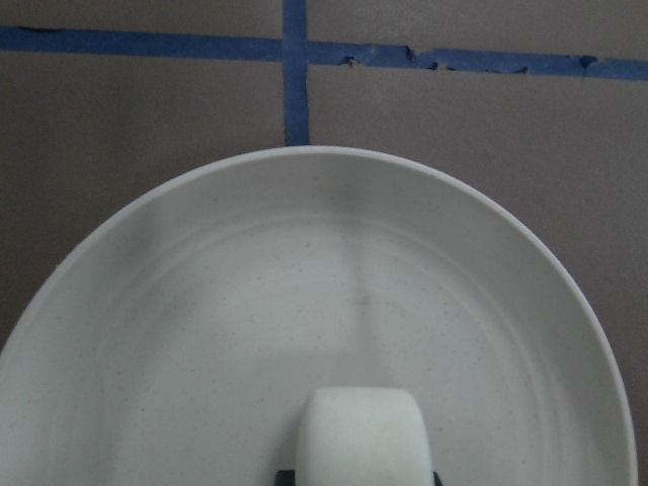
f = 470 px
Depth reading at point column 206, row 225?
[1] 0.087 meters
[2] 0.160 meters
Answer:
[2]
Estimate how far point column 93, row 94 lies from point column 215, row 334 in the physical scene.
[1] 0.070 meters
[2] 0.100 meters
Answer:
[2]
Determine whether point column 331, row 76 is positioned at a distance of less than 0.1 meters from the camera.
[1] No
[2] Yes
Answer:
[1]
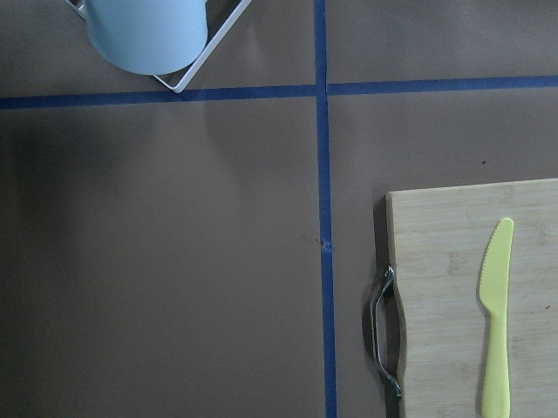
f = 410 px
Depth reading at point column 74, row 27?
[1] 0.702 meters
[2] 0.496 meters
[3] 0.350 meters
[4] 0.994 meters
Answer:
[3]
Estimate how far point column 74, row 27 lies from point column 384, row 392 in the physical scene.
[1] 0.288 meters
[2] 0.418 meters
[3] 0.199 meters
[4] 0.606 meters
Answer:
[2]
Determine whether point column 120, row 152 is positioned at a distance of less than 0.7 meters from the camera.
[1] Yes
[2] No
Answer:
[1]
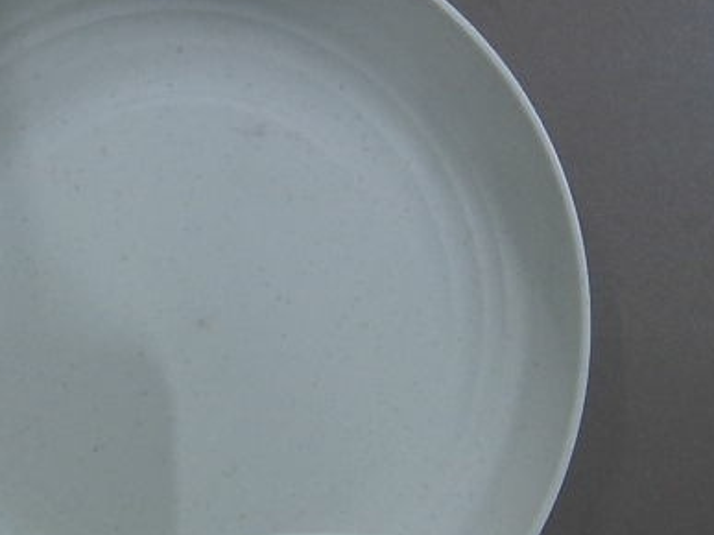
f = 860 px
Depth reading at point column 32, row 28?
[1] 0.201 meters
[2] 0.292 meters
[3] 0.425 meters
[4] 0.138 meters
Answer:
[1]
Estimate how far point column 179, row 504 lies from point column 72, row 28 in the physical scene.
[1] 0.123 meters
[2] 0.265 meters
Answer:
[1]
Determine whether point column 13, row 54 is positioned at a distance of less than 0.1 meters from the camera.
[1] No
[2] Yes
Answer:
[1]
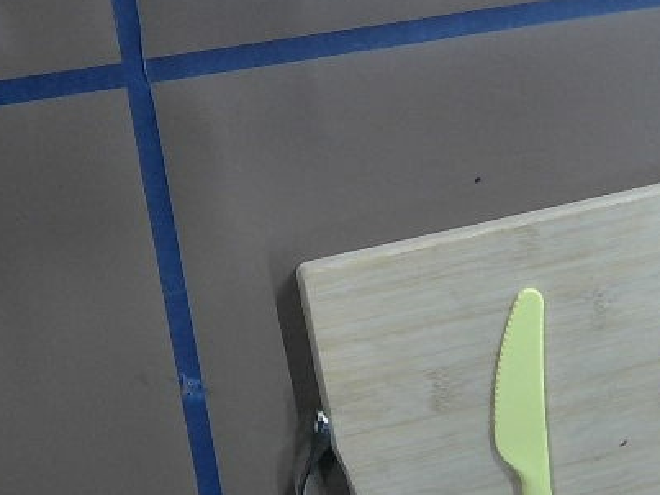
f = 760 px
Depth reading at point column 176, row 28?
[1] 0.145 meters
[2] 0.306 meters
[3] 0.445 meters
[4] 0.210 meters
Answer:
[2]
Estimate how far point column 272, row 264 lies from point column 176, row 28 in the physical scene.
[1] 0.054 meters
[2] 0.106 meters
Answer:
[2]
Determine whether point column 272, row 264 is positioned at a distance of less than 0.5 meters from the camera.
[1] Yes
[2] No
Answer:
[1]
